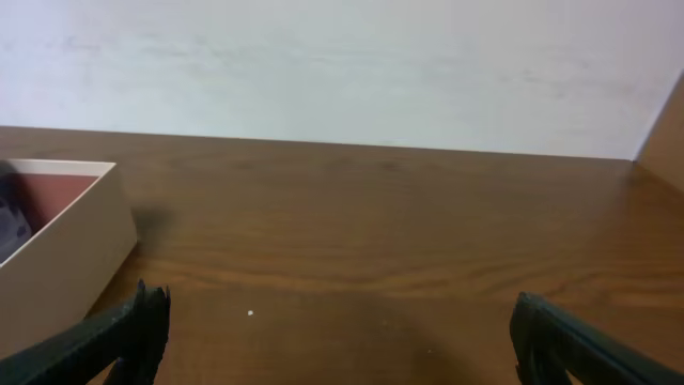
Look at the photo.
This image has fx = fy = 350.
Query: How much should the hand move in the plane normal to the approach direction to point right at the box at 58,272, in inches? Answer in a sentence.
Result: It's 8.0 inches to the left and 3.3 inches down in the gripper's frame.
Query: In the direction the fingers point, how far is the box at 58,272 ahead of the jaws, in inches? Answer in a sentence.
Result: The forward offset of the box at 58,272 from the gripper's fingertips along the gripper's axis is 5.0 inches.
